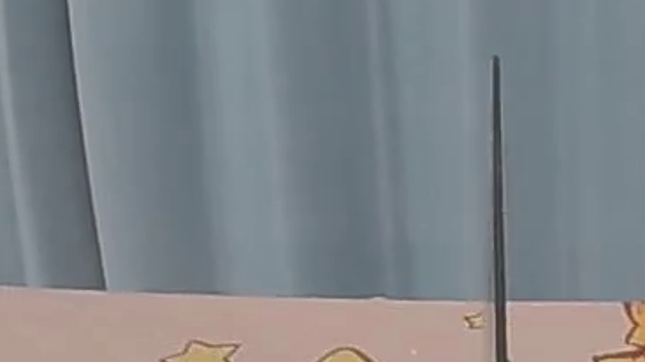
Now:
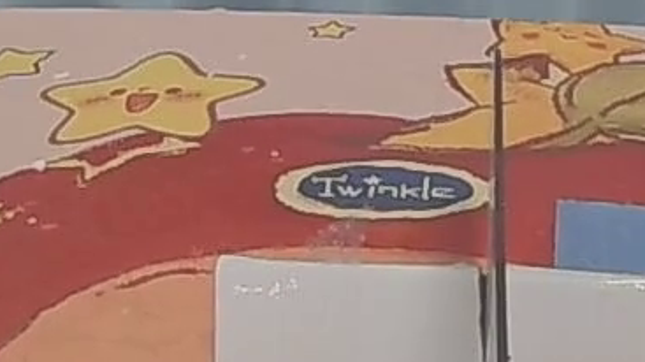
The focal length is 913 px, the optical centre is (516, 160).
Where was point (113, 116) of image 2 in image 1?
out of view
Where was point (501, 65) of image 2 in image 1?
[641, 354]
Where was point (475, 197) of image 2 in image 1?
out of view
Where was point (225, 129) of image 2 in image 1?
out of view
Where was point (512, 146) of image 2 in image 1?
out of view
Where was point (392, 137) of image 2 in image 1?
out of view
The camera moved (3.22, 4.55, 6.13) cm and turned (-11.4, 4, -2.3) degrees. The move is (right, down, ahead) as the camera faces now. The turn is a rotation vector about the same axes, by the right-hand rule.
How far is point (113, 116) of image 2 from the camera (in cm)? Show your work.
In image 1: out of view, so can't triangulate
Estimated depth: about 31.3 cm
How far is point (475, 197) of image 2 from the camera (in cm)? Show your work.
In image 1: out of view, so can't triangulate
Estimated depth: about 27.7 cm
